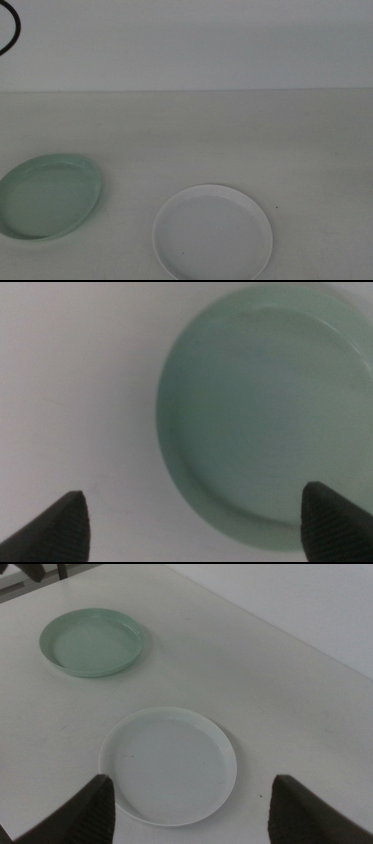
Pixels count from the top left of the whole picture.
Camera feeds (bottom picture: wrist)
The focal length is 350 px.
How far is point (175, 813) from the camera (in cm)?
43.6
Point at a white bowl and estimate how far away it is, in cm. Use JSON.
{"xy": [168, 765], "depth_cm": 48.3}
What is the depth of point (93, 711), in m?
0.55
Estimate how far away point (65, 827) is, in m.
0.08
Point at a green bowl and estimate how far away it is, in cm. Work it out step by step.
Location: (91, 642)
Edge pixels: (40, 643), (145, 643)
Size in pixels = 145 − 40 = 105 px
Real size ≈ 18.6 cm
Depth = focal length × real size ÷ size in pixels = 350 × 18.6 ÷ 105 = 62.0 cm
